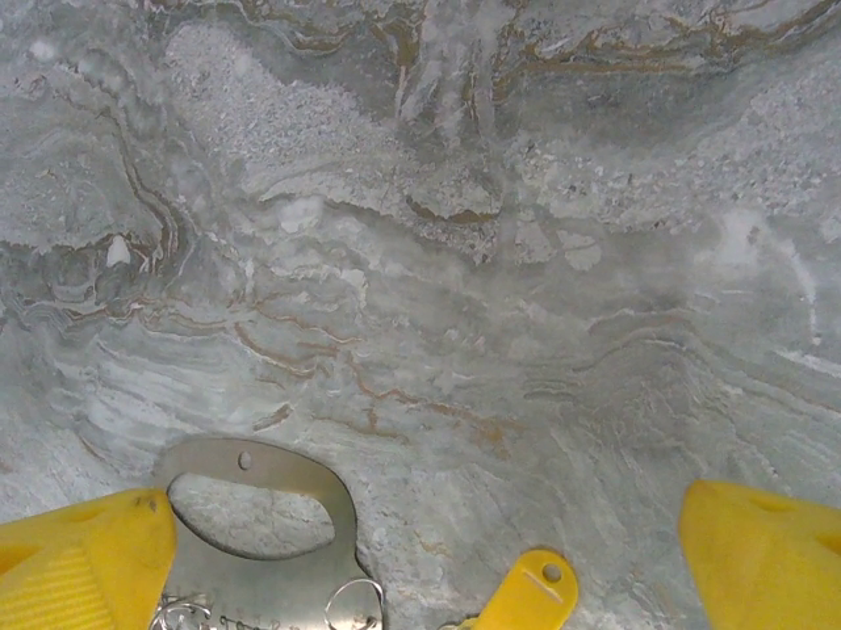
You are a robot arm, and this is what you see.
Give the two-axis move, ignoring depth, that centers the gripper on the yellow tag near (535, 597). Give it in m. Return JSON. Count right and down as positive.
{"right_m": 0.036, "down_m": 0.084}
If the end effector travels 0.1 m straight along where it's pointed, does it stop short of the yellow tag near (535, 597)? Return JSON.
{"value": false}
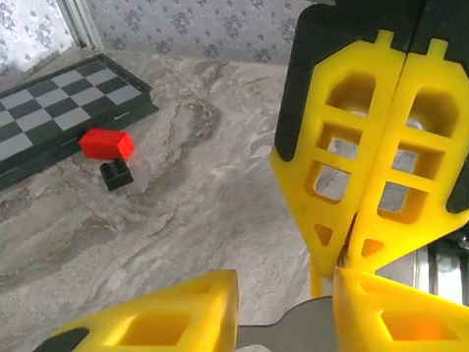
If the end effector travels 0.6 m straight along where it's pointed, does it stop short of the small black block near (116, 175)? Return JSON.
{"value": false}
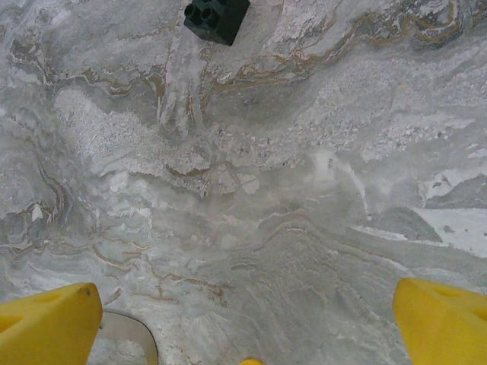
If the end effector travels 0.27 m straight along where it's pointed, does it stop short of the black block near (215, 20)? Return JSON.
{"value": false}
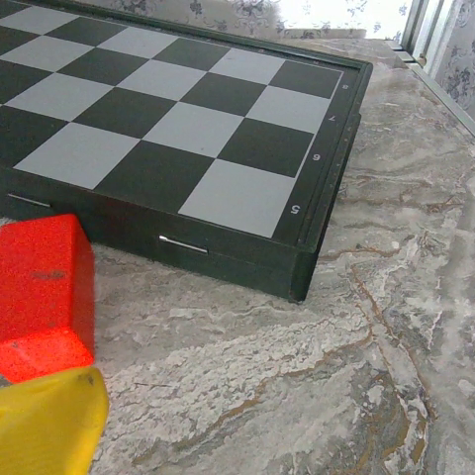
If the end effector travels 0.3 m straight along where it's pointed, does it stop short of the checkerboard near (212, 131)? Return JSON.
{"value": false}
